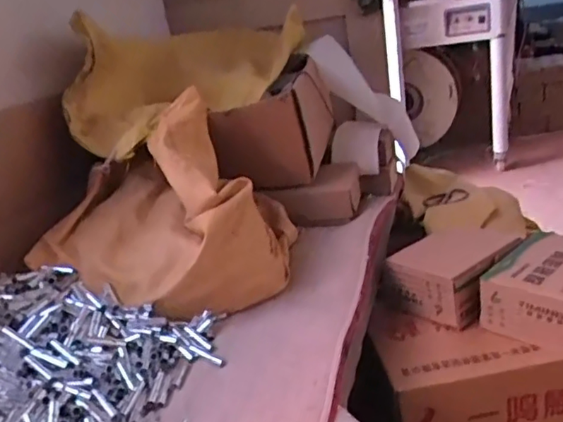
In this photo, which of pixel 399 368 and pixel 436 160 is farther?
pixel 436 160

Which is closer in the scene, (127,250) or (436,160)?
(127,250)

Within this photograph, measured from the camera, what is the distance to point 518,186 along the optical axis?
1.92 meters

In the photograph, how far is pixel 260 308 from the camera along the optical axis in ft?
2.32

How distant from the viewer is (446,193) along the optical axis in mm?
1120

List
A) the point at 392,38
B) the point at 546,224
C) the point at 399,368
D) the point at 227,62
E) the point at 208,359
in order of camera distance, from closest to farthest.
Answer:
the point at 208,359
the point at 399,368
the point at 227,62
the point at 546,224
the point at 392,38

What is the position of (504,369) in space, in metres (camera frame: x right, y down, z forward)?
(0.266, 0.189, 0.661)

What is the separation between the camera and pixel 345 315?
2.190 feet

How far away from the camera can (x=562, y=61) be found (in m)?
2.45

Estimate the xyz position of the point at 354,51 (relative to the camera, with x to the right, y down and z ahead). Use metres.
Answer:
(0.169, -0.371, 1.282)

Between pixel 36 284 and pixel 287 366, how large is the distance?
0.31 metres

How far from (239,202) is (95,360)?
254 millimetres

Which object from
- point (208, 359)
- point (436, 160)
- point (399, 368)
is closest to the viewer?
point (208, 359)

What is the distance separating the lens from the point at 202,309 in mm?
681

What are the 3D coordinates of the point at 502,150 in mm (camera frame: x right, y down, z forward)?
(814, -222, 2037)

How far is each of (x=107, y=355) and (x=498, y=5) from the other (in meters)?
1.75

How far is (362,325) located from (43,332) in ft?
1.19

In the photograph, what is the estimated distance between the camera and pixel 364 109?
1036 millimetres

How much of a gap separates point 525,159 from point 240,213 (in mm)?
1668

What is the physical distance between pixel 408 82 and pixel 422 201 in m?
1.07

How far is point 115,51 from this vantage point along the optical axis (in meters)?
0.99

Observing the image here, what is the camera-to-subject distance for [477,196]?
3.483ft
